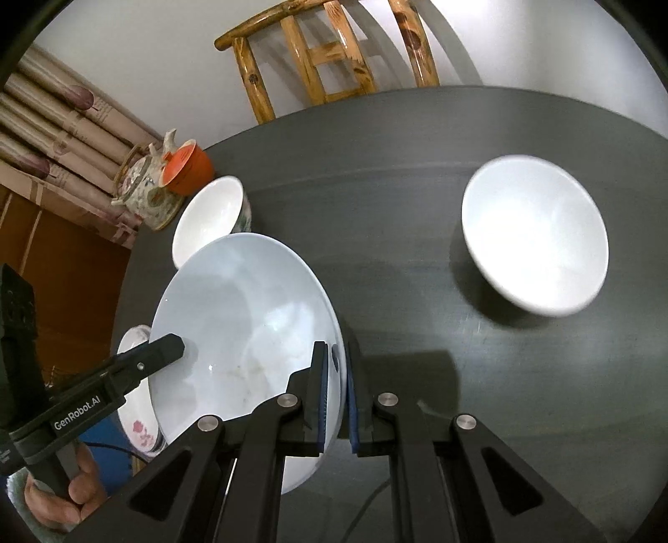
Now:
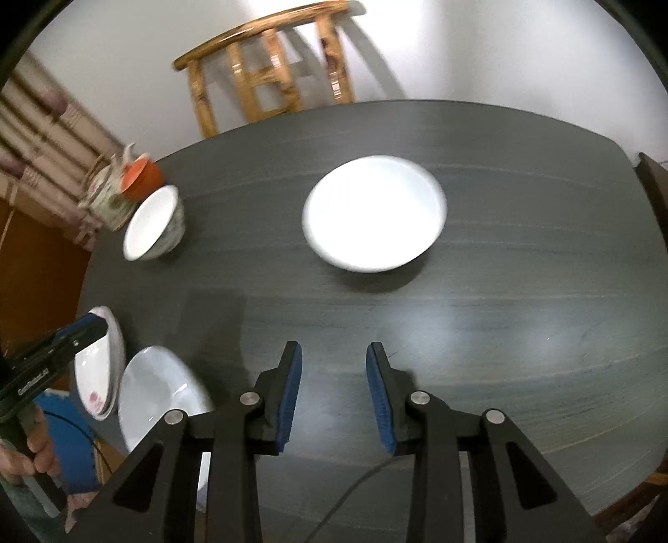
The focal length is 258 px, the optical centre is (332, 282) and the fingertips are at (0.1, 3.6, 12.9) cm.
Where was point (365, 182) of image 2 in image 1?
[512, 190]
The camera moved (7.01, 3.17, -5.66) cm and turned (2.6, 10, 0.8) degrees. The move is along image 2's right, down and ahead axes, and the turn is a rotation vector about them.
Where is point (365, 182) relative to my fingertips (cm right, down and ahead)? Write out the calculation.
Same point in image 1: (512, 190)
Lens distortion: too large to triangulate
Estimated depth ≈ 22.7 cm
Right of the camera ≈ 3.1 cm
Down from the camera ≈ -9.3 cm
Offset = (right, down, depth) − fingertips = (3.1, -9.3, 22.7) − (0.1, 3.6, 12.9) = (3.0, -12.9, 9.8) cm
Is that point where the fingertips would close? no
